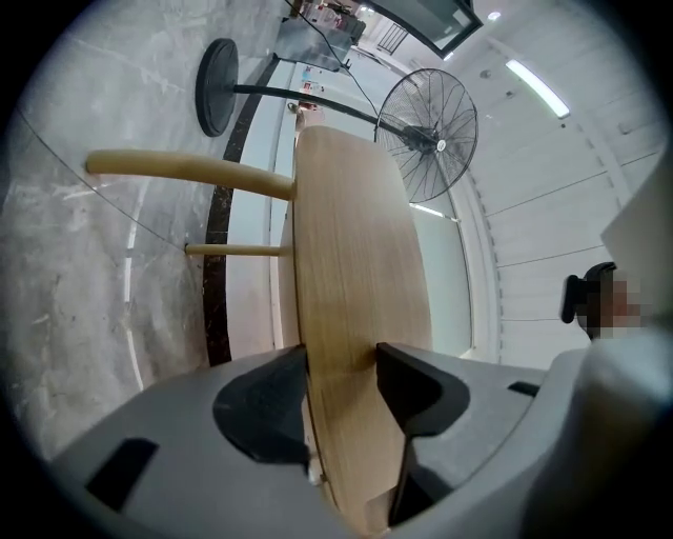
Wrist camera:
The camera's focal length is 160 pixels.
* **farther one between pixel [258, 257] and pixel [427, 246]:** pixel [427, 246]
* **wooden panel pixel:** [353, 241]
